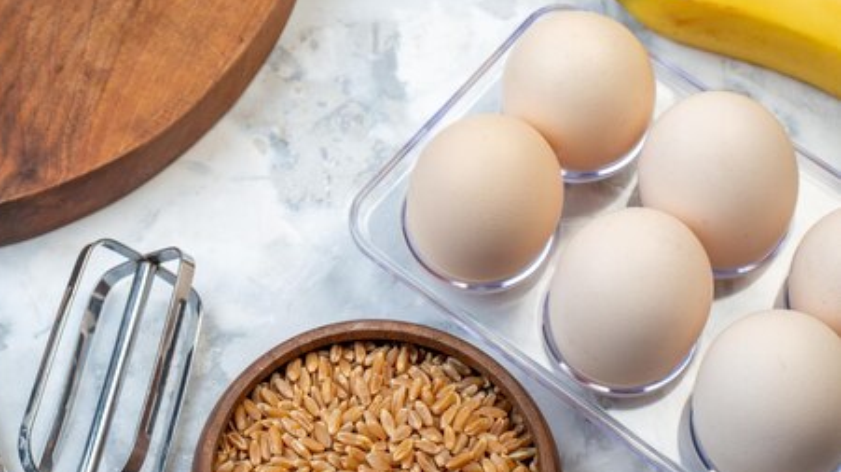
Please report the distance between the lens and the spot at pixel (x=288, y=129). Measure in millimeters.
Looks like 703 millimeters.
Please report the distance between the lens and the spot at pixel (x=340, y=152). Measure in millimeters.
Looks like 698 millimeters.
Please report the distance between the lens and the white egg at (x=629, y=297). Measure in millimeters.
Looks like 594 millimeters.
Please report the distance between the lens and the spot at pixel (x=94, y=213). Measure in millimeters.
Looks like 686 millimeters.
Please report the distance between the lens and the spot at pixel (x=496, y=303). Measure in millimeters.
Looks like 640 millimeters.
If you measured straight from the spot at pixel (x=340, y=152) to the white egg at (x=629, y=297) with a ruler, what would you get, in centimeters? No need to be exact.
13 centimeters
